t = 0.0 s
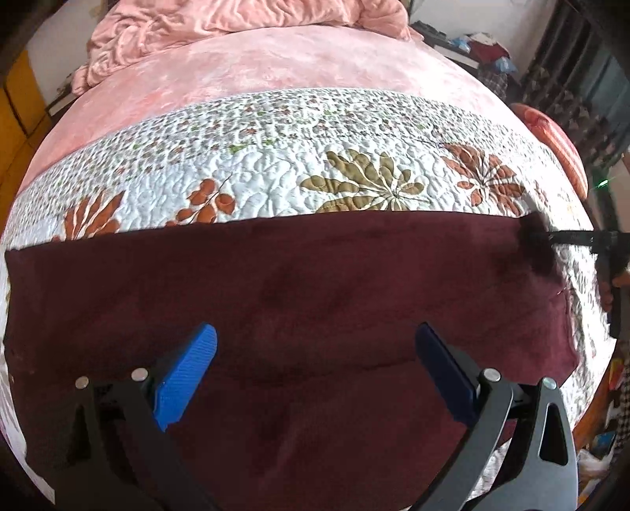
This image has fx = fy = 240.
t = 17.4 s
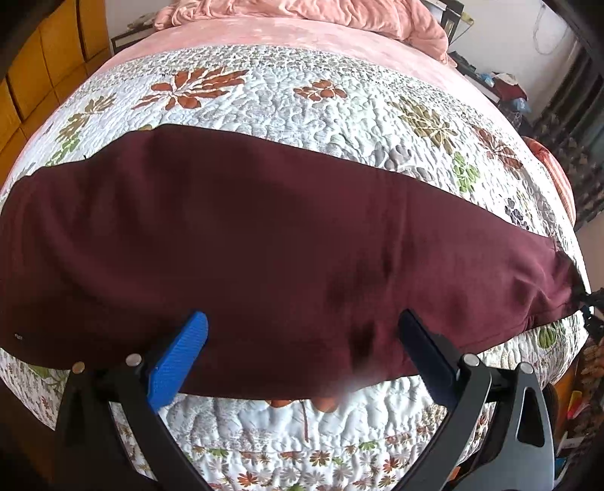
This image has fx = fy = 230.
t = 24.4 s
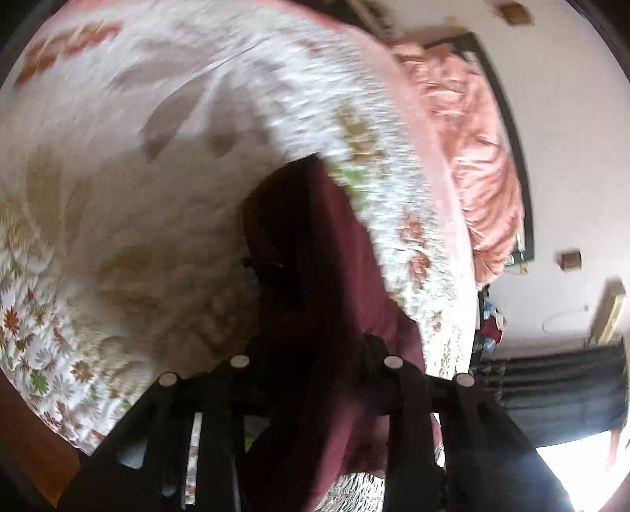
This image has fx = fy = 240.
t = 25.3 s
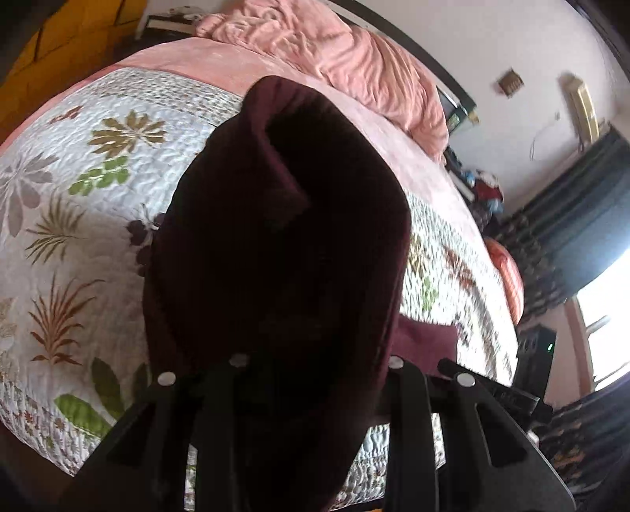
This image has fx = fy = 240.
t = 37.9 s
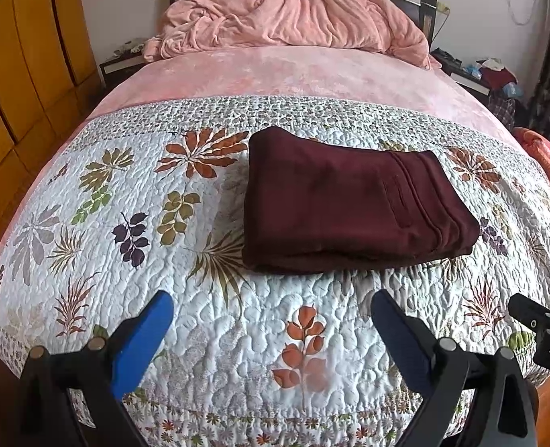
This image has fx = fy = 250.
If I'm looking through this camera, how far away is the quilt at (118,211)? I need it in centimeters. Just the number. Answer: 33.4
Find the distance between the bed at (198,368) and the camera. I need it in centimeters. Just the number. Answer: 21.8
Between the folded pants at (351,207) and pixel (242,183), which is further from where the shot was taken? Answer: pixel (242,183)
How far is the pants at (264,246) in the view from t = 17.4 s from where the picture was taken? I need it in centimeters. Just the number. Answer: 15.0
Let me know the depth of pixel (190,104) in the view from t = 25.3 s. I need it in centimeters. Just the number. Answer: 34.9
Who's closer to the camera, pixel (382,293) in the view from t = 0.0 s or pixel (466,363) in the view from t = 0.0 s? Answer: pixel (466,363) in the view from t = 0.0 s
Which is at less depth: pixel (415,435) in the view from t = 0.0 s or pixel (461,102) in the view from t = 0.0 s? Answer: pixel (415,435) in the view from t = 0.0 s
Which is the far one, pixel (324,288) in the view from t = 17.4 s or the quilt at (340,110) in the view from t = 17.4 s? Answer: quilt at (340,110) in the view from t = 17.4 s
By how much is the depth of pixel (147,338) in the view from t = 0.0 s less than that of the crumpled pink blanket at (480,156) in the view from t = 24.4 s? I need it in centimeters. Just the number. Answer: 77.2
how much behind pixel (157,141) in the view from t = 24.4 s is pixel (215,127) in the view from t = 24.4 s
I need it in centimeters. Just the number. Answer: 3.2
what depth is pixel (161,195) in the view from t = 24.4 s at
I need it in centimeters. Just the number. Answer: 11.6
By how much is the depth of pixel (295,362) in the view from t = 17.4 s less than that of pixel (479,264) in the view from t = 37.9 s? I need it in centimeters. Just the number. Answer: 15.7
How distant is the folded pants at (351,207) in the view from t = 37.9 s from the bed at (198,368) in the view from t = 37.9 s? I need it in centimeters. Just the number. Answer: 24.6
